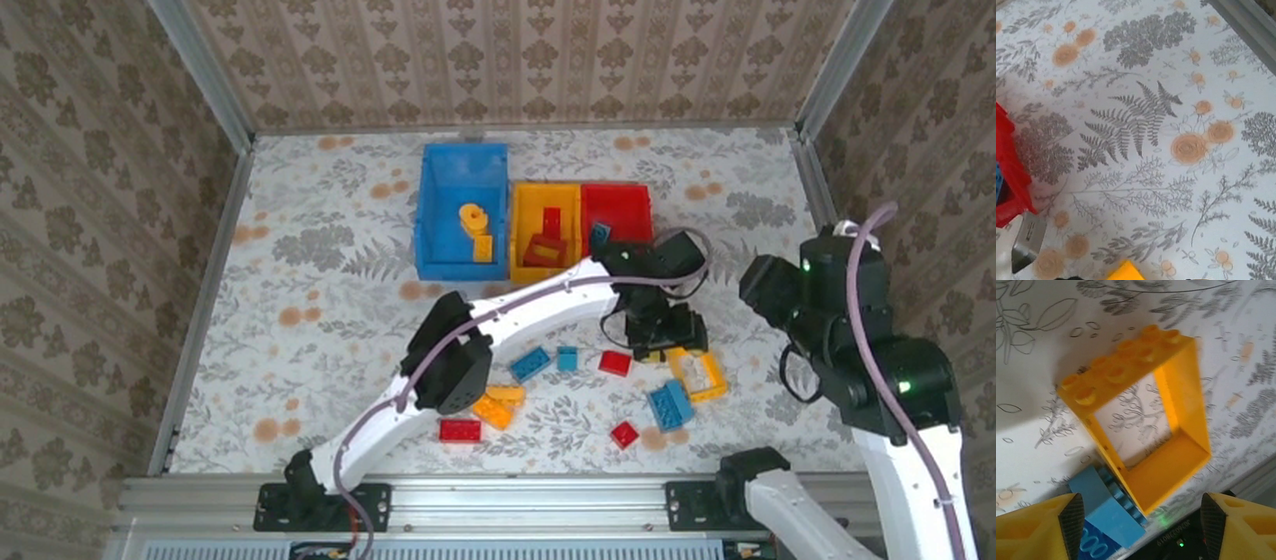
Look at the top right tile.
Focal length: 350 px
[INFO] depth reading for the spot at pixel <1004, 150>: 15.8 inches
[INFO] the spot at pixel <1245, 14> depth estimate: 19.8 inches
[INFO] the spot at pixel <1275, 48> observed depth: 18.6 inches
